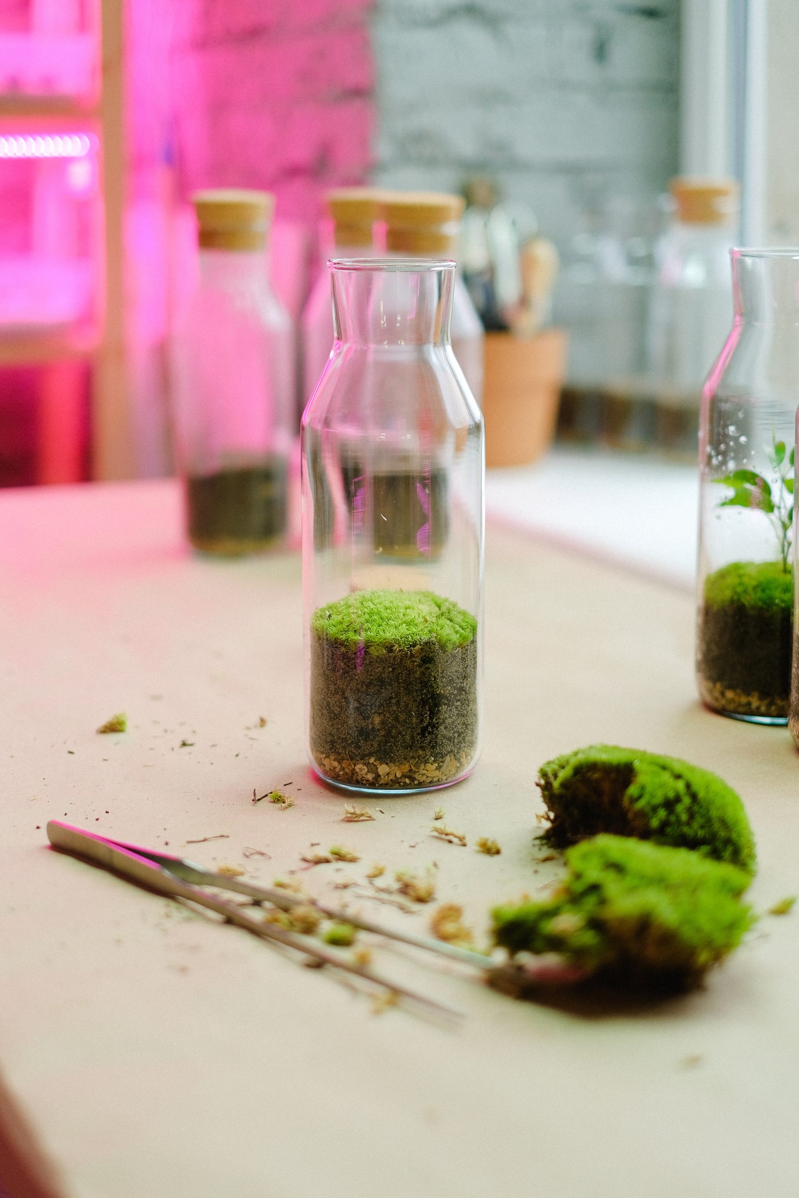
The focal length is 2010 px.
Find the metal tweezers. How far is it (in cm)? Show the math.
Pixel: (198, 877)
Endpoints: (47, 830), (485, 970)
Size in pixels = sqrt((485 - 47)^2 + (970 - 830)^2) = 460 px
Physical size: about 20.0 cm
Depth = focal length * physical size / size in pixels = 2010 * 20.0 / 460 = 87.4 cm
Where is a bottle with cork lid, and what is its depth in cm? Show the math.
Pixel: (235, 382)
Endpoints: (231, 188), (235, 555)
Size in pixels = sqrt((235 - 231)^2 + (555 - 188)^2) = 367 px
Physical size: about 27.6 cm
Depth = focal length * physical size / size in pixels = 2010 * 27.6 / 367 = 151.2 cm
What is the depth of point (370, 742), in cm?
97.5
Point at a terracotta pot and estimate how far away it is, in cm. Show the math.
Pixel: (521, 394)
Endpoints: (509, 465), (531, 337)
Size in pixels = sqrt((531 - 509)^2 + (465 - 337)^2) = 130 px
Physical size: about 12.0 cm
Depth = focal length * physical size / size in pixels = 2010 * 12.0 / 130 = 185.5 cm
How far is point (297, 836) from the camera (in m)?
0.94
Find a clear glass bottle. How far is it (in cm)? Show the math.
Pixel: (392, 536)
Endpoints: (392, 791), (395, 259)
Size in pixels = sqrt((395 - 392)^2 + (791 - 259)^2) = 532 px
Physical size: about 26.2 cm
Depth = focal length * physical size / size in pixels = 2010 * 26.2 / 532 = 99.0 cm
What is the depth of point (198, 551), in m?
1.53
